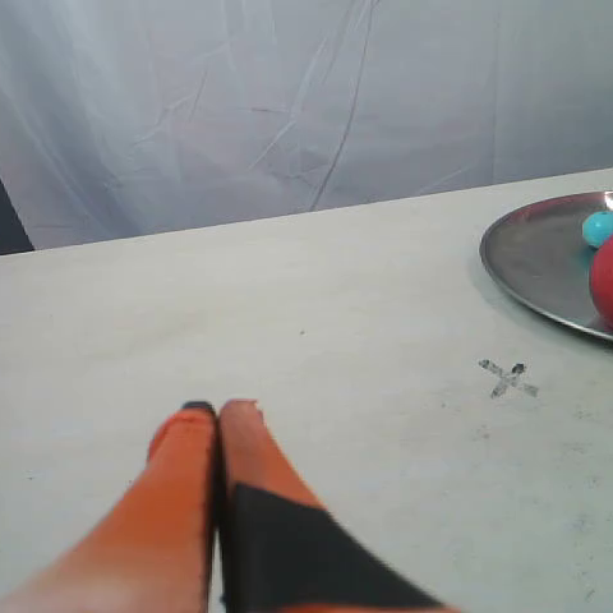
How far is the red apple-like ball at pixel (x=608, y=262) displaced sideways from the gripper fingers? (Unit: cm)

25.2 cm to the right.

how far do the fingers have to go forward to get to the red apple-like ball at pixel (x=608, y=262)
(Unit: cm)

28.5 cm.

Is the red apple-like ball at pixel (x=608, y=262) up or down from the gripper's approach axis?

Down.

